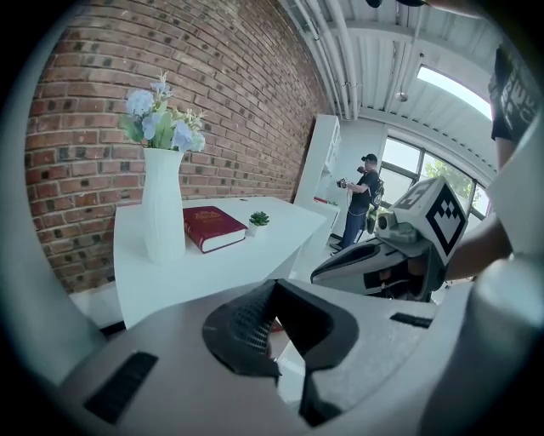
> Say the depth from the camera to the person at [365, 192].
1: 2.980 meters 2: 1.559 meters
2
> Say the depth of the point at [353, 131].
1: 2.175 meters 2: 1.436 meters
1
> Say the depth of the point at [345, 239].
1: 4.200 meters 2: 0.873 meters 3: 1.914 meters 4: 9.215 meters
3
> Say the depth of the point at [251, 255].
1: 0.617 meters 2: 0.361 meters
2
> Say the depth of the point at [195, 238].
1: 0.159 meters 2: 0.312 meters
2
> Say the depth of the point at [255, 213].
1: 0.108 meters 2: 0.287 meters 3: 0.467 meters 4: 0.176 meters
3
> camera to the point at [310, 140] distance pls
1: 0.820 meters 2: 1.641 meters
2
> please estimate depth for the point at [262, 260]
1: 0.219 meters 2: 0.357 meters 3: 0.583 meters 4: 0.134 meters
2
